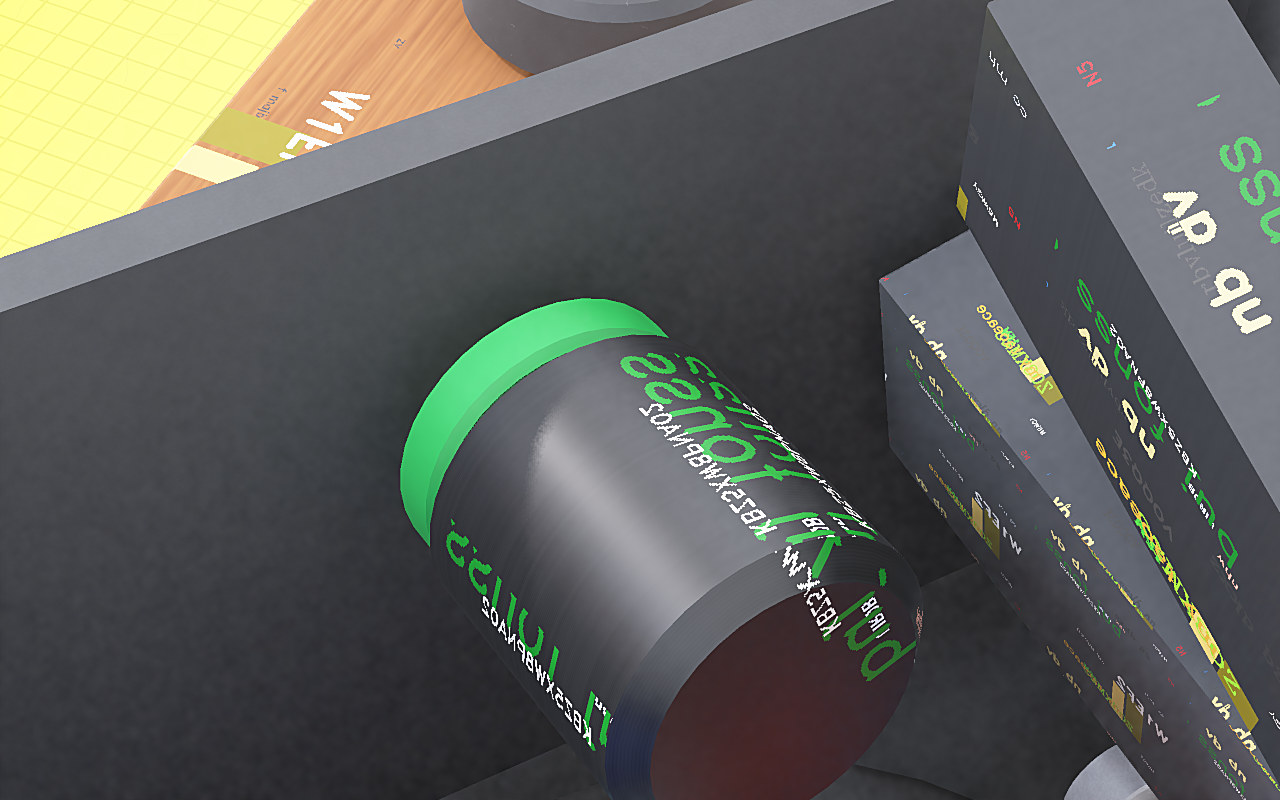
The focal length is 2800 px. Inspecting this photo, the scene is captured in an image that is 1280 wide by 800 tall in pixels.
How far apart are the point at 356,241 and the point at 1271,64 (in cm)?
23.2

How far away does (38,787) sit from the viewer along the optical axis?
0.615 m

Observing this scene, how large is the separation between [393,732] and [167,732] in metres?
0.066

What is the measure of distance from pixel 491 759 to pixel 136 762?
108mm

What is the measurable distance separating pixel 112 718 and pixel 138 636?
26 mm

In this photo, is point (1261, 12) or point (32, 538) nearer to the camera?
point (32, 538)

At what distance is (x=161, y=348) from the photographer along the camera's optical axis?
0.541 m

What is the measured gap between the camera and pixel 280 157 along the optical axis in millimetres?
865

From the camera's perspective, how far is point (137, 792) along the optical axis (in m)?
0.635

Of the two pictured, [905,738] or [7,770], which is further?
[905,738]

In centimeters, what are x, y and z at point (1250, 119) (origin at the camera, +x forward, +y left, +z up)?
(48.4, -10.5, 4.8)

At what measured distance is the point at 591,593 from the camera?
0.511m

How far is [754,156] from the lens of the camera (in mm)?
594

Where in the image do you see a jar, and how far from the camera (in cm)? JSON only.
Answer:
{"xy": [658, 560], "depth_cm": 50.6}

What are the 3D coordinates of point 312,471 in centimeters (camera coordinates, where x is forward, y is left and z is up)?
(59.0, 6.9, -1.5)

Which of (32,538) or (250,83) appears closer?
(32,538)

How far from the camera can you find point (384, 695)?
660 mm

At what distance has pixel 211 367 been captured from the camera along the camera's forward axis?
0.552 meters
